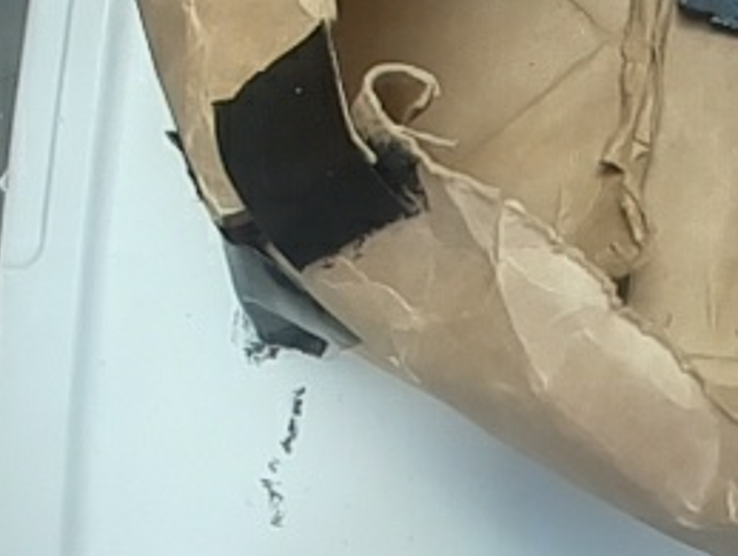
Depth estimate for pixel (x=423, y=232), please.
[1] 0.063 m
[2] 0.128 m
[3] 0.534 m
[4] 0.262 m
2
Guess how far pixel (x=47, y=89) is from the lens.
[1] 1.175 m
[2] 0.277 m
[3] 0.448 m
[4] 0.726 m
2
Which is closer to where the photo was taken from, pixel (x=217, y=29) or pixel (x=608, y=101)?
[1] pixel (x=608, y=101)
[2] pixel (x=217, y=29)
2
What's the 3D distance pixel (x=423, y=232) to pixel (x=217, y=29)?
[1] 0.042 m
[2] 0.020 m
1
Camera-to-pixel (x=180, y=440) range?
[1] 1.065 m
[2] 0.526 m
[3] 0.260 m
3
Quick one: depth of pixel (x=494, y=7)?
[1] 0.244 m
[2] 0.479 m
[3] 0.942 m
1
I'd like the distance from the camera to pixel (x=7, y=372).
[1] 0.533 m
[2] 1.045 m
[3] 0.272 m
3
